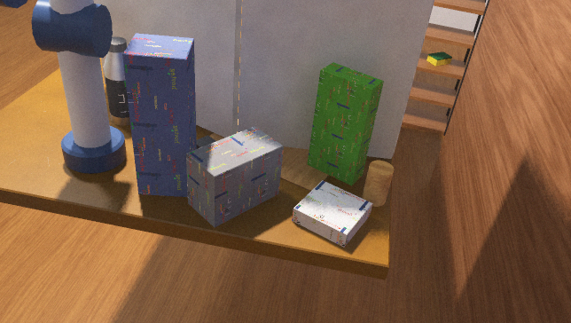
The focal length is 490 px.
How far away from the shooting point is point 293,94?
75.1 cm

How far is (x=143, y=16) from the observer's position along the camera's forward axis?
0.780 metres

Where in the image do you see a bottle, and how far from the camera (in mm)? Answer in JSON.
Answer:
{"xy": [116, 82], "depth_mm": 774}

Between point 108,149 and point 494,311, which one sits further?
point 494,311

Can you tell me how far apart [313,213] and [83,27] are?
36.2 centimetres

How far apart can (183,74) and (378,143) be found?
35.0 cm

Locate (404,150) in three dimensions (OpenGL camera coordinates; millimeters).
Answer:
(557, 52, -2274)

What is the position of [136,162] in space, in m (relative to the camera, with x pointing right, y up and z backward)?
(-0.195, -0.002, -0.653)

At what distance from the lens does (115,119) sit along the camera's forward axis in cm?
81.5

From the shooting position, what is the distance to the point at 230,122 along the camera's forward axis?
786mm

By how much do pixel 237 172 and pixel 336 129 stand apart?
0.559 feet

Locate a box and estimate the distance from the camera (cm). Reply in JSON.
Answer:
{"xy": [343, 122], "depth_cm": 69.3}

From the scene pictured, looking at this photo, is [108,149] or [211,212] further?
[108,149]

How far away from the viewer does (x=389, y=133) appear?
778 mm

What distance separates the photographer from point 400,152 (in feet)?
7.410

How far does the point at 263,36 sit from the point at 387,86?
0.648ft

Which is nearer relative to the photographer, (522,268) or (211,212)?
(211,212)

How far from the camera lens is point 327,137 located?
2.373 feet

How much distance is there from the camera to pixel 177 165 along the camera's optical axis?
0.656 m
